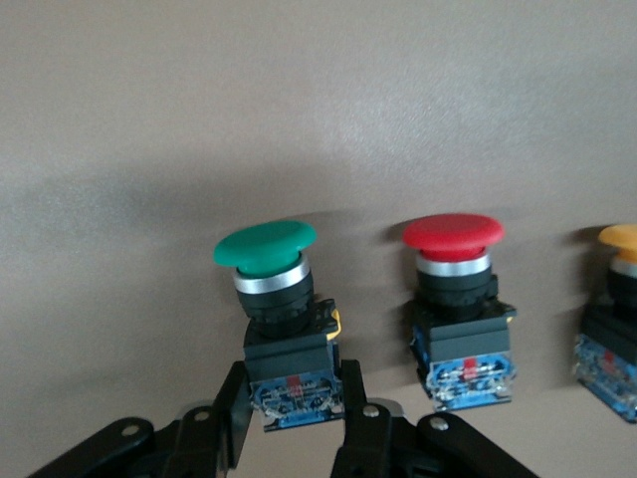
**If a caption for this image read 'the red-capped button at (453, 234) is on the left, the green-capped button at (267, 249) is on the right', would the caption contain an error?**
yes

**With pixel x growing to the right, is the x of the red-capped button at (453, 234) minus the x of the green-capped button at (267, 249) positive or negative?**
positive

